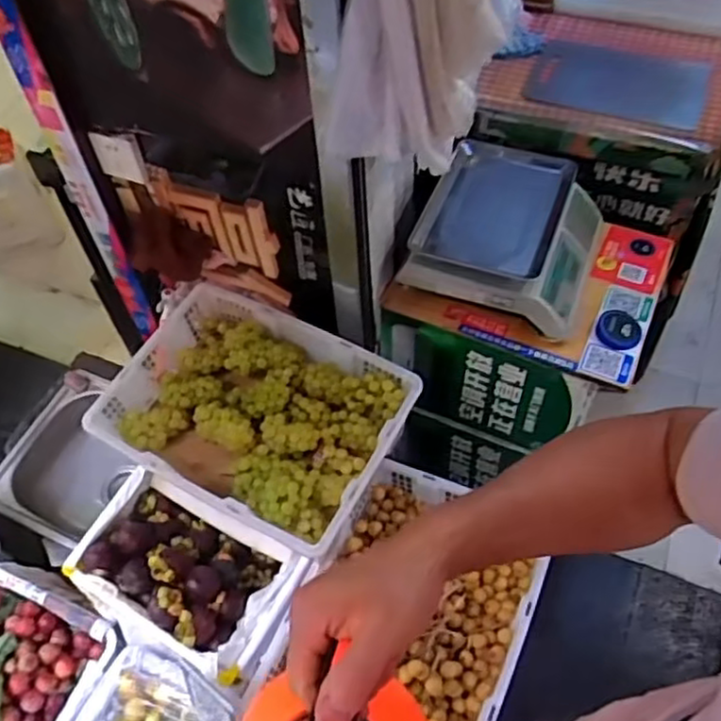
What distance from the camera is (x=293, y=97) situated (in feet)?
3.155

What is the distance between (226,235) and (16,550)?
833 mm

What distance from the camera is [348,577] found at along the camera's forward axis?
0.403 metres

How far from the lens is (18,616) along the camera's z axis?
1.264 meters

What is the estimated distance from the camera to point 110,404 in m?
1.258

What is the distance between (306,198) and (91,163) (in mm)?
426

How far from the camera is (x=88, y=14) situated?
1.013 metres

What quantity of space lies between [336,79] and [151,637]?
98.0cm

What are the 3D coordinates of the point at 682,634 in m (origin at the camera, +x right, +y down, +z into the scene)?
(0.712, 0.605, 1.546)

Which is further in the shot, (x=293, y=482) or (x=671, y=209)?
(x=671, y=209)

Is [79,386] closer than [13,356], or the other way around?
[79,386]

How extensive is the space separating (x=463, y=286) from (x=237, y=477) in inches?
20.20

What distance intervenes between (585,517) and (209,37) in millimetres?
812

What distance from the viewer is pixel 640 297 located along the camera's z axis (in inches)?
52.18

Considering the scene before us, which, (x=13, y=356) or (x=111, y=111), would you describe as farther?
(x=13, y=356)

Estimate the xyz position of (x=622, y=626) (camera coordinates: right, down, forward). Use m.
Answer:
(0.577, 0.585, 1.543)

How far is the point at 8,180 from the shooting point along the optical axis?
2533mm

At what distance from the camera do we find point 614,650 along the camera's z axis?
1.511 metres

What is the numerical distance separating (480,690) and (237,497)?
491 mm

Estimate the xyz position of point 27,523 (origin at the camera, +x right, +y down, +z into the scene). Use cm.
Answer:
(-71.3, 34.9, 150.0)

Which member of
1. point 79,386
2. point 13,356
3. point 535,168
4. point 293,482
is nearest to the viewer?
point 293,482

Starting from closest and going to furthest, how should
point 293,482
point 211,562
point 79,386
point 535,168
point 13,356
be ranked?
1. point 293,482
2. point 211,562
3. point 535,168
4. point 79,386
5. point 13,356

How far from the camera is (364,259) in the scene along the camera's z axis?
1.205m
